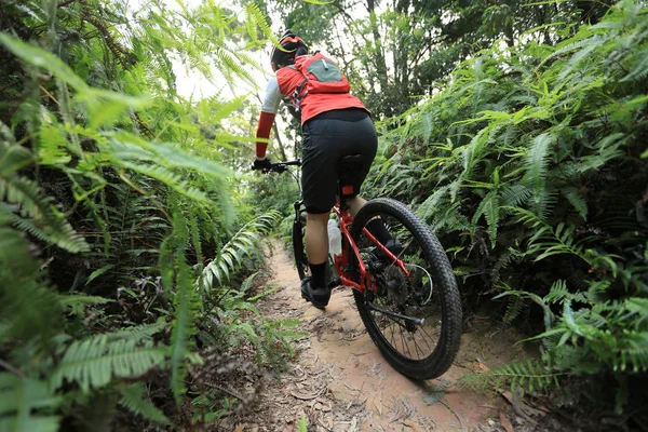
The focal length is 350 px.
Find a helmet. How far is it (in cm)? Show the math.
Location: (288, 48)
Endpoints: (271, 66), (297, 36)
Span in pixels = sqrt((297 - 271)^2 + (66 - 36)^2) = 40 px
True span ≈ 22.5 cm
Depth = focal length * true span / span in pixels = 350 * 22.5 / 40 = 196.9 cm
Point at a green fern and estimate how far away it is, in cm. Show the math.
Location: (106, 361)
Endpoints: (53, 372), (165, 350)
Span in pixels = sqrt((165 - 53)^2 + (372 - 350)^2) = 114 px
True span ≈ 28.2 cm
Depth = focal length * true span / span in pixels = 350 * 28.2 / 114 = 86.6 cm
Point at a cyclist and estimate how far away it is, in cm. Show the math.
Location: (321, 153)
Endpoints: (293, 32), (327, 302)
Span in pixels = sqrt((327 - 293)^2 + (302 - 32)^2) = 272 px
True span ≈ 139.2 cm
Depth = focal length * true span / span in pixels = 350 * 139.2 / 272 = 179.1 cm
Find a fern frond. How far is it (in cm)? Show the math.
Location: (181, 329)
Endpoints: (176, 403), (183, 257)
Span in pixels = sqrt((183 - 176)^2 + (403 - 257)^2) = 146 px
True span ≈ 41.2 cm
Depth = focal length * true span / span in pixels = 350 * 41.2 / 146 = 98.8 cm
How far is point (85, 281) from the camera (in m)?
1.37
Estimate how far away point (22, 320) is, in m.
0.76
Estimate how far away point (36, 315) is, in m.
0.77
